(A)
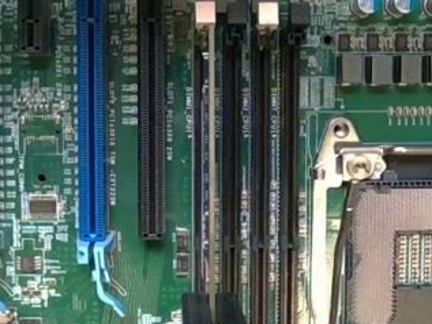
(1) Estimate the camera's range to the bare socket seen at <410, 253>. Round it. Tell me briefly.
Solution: The depth of the bare socket seen at <410, 253> is 0.20 metres.
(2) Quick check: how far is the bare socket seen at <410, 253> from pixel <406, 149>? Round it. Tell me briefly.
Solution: The real-world distance between the bare socket seen at <410, 253> and pixel <406, 149> is approximately 0.04 metres.
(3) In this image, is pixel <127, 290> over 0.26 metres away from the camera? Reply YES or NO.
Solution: NO
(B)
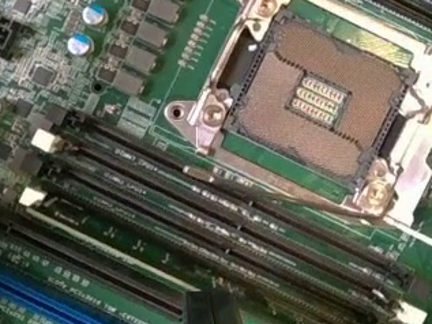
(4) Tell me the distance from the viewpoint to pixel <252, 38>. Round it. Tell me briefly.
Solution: The estimated depth of pixel <252, 38> from the camera is 0.21 metres.
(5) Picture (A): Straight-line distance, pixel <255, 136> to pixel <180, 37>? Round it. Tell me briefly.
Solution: distance from pixel <255, 136> to pixel <180, 37> is roughly 0.04 metres
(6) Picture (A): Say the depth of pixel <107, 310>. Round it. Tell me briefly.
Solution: The camera is separated from pixel <107, 310> by 0.20 metres.
